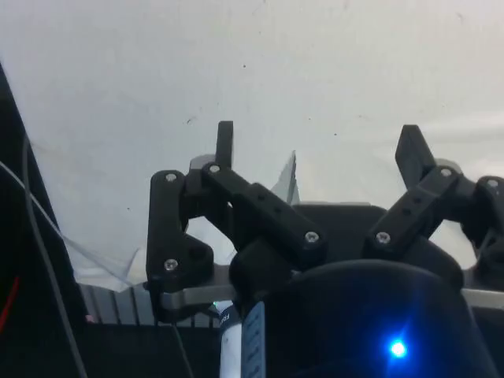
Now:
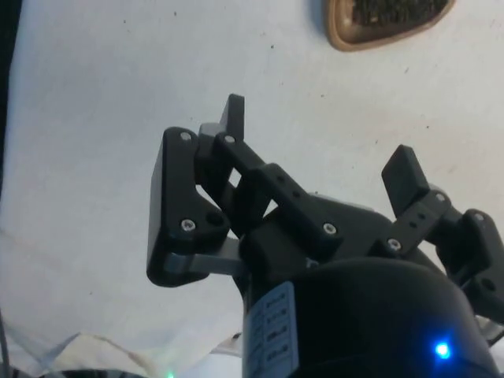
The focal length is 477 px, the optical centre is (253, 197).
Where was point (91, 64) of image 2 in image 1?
[30, 10]
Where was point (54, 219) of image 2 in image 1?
[70, 147]
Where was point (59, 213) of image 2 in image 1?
[71, 141]
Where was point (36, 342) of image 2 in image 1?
[112, 263]
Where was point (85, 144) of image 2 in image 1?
[57, 76]
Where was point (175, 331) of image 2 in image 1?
[207, 232]
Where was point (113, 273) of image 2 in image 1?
[134, 186]
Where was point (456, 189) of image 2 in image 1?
[361, 23]
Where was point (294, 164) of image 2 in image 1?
[211, 45]
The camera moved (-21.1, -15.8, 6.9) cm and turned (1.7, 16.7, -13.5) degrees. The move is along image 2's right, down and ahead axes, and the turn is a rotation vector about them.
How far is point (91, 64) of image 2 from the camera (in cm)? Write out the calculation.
In image 1: (30, 10)
Lens distortion: small
Corrected for the turn = (30, 10) rotated by (-1.7, -16.7, 13.5) degrees = (-103, -81)
Parallax in x = -103 - 91 = -194 px
Pixels from centre = -103 - 253 = -356 px
Depth = (focal length * move right - pixels from centre * move ahead) / parallax = (477 * (-21.1) - (-356) * 6.9) / (-194) = (-10064.7 - (-2456.4)) / (-194) = -7608.3 / (-194) = 39.2 cm
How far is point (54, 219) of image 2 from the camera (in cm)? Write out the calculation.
In image 1: (70, 147)
Lens distortion: small
Corrected for the turn = (70, 147) rotated by (-1.7, -16.7, 13.5) degrees = (-93, 87)
Parallax in x = -93 - 54 = -147 px
Pixels from centre = -93 - 253 = -346 px
Depth = (focal length * move right - pixels from centre * move ahead) / parallax = (477 * (-21.1) - (-346) * 6.9) / (-147) = (-10064.7 - (-2387.4)) / (-147) = -7677.3 / (-147) = 52.2 cm
